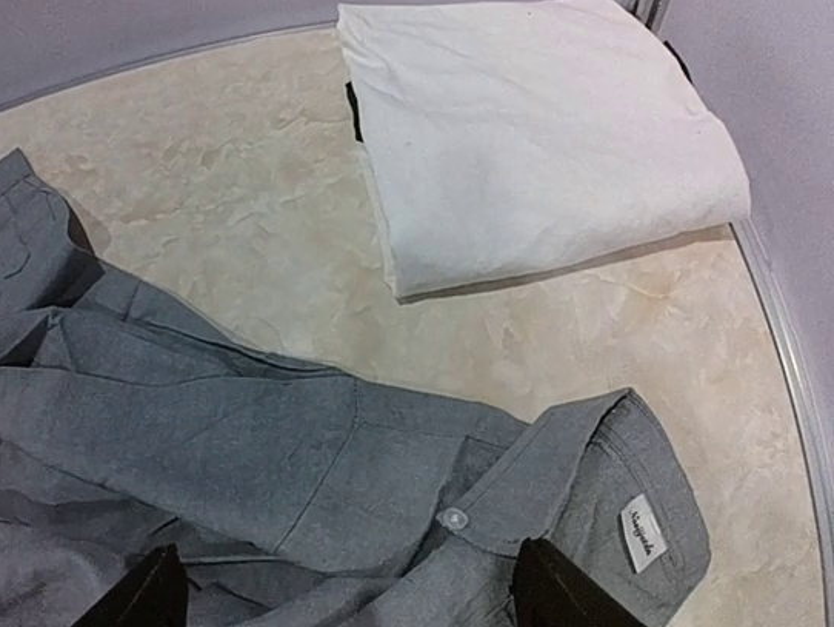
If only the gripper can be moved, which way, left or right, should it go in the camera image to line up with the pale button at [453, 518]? right
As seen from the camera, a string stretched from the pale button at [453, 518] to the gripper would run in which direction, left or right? left
